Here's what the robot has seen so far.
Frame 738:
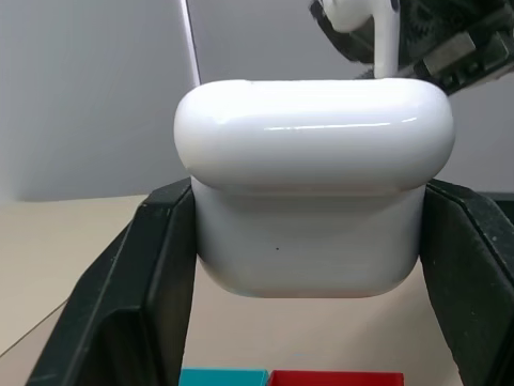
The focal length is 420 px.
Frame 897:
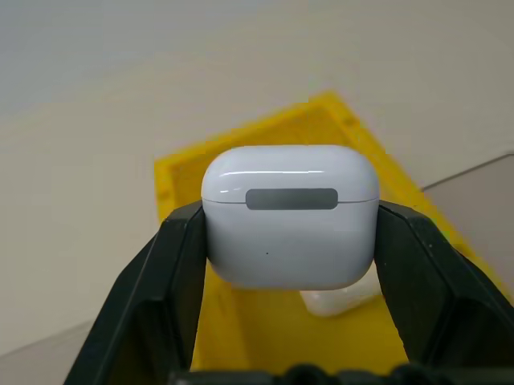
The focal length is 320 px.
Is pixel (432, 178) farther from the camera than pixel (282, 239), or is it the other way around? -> pixel (432, 178)
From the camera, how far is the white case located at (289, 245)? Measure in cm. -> 8.5 cm
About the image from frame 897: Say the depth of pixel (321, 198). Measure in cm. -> 8.3 cm
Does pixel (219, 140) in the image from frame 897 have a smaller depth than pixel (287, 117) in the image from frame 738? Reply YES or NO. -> NO
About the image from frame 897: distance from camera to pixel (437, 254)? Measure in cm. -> 6.5 cm
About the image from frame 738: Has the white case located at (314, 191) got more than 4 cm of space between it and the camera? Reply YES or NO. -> YES
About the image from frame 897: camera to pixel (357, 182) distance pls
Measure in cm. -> 8.2 cm
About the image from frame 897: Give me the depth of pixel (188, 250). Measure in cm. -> 7.1 cm
